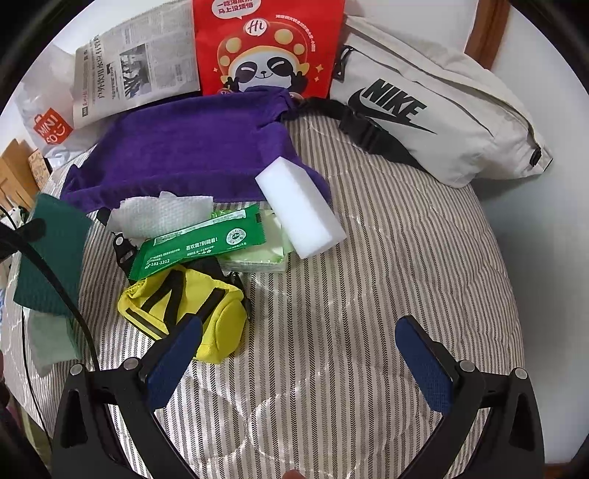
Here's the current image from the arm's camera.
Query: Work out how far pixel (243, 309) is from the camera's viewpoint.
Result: 0.171 metres
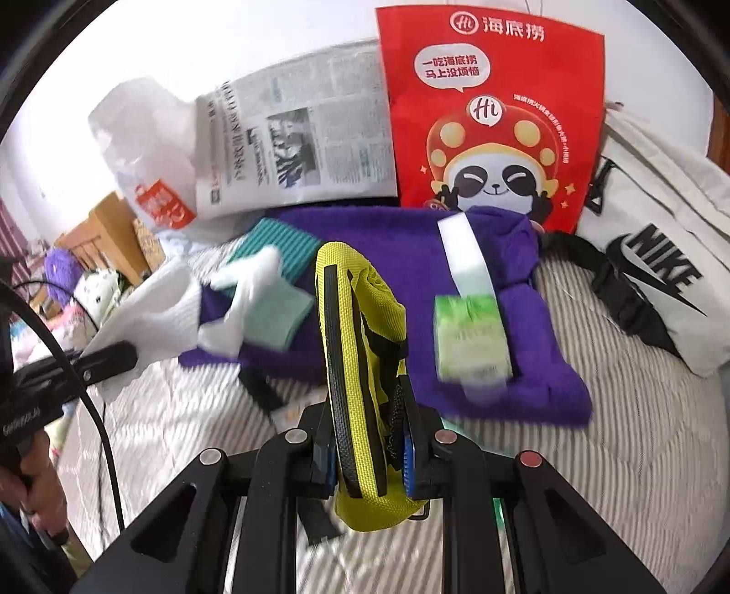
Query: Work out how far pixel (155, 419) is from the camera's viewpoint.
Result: 0.223 metres
